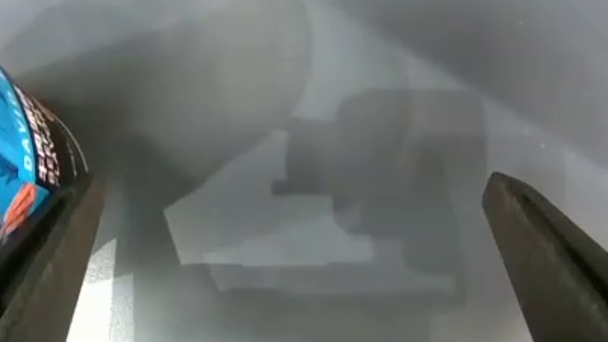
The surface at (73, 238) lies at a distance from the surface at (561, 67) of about 17 centimeters.
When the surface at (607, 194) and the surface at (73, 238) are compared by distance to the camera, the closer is the surface at (73, 238).
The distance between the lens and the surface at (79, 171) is 13 centimeters.
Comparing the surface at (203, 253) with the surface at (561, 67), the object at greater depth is the surface at (561, 67).
